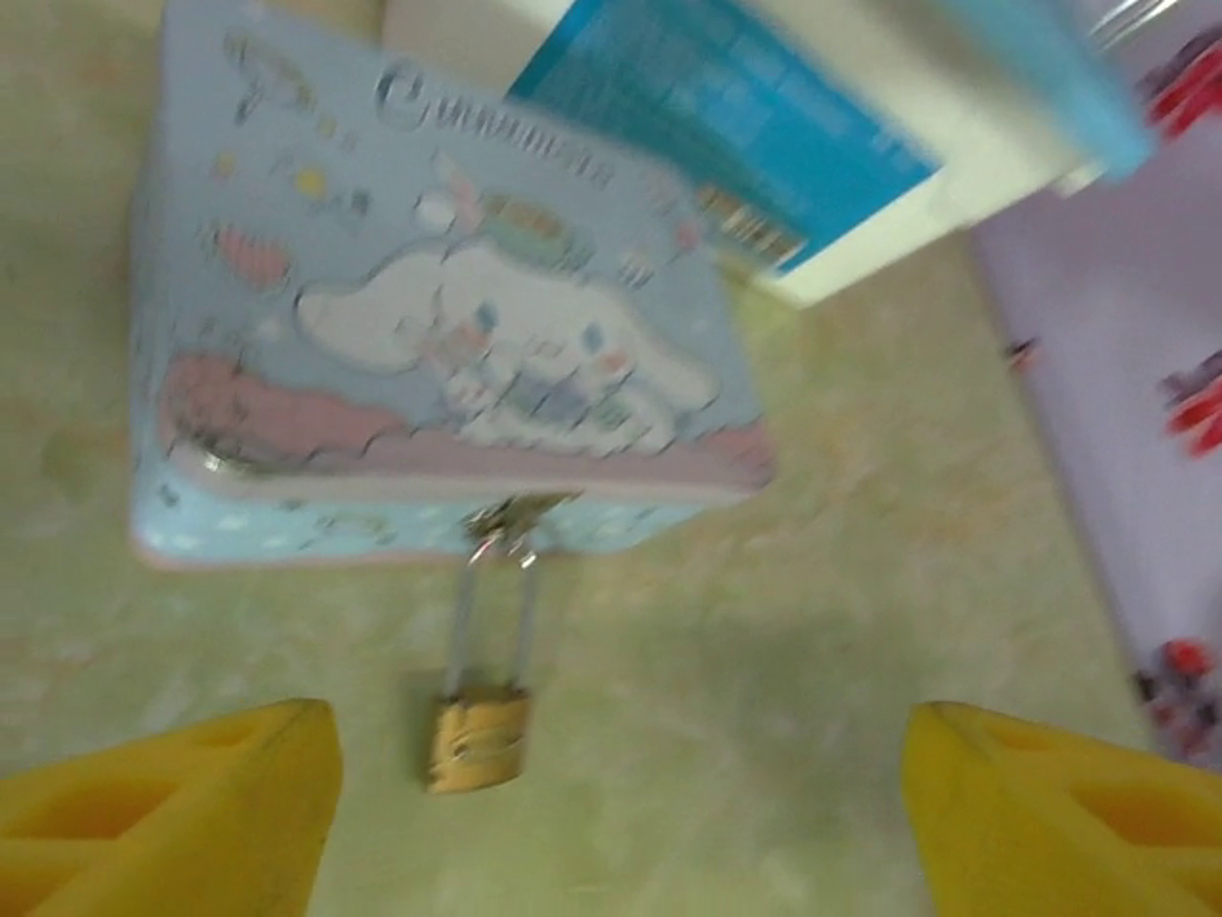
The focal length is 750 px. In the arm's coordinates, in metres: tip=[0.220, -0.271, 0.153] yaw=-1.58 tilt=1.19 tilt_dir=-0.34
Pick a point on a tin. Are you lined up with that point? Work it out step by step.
Tin: at (442, 344)
Spot straight below the gripper: (271, 800)
Offset right in the picture: about -0.008 m, after correcting for the viewing angle (in raw pixels, the point is right of the landing spot)
Offset up in the picture: about 0.093 m
Picture right, in the arm's axes = (cos(yaw), sin(yaw)) = (cos(-1.58), sin(-1.58)) = (-0.009, -1.000)
Picture up, in the arm's axes = (-sin(yaw), cos(yaw)) = (1.000, -0.009)
Move = offset right * picture right + offset up * picture up = -0.008 * (-0.009, -1.000) + 0.093 * (1.000, -0.009) = (0.093, 0.007) m
Target = tip + move = (0.220, -0.271) + (0.093, 0.007) = (0.313, -0.264) m
Length of the move = sqrt(0.093^2 + 0.007^2) = 0.093 m
Lined up (within 0.02 m)? 0.093 >= 0.02, so no
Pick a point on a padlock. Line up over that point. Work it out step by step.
Padlock: at (480, 738)
Spot straight below the gripper: (271, 800)
Offset right in the picture: about 0.047 m
Offset up in the picture: about 0.018 m
Picture right, in the arm's axes = (cos(yaw), sin(yaw)) = (cos(-1.58), sin(-1.58)) = (-0.009, -1.000)
Picture up, in the arm's axes = (-sin(yaw), cos(yaw)) = (1.000, -0.009)
Move = offset right * picture right + offset up * picture up = 0.047 * (-0.009, -1.000) + 0.018 * (1.000, -0.009) = (0.018, -0.047) m
Target = tip + move = (0.220, -0.271) + (0.018, -0.047) = (0.238, -0.318) m
Length of the move = sqrt(0.018^2 + (-0.047)^2) = 0.050 m
Already lined up (within 0.02 m)? 0.050 >= 0.02, so no
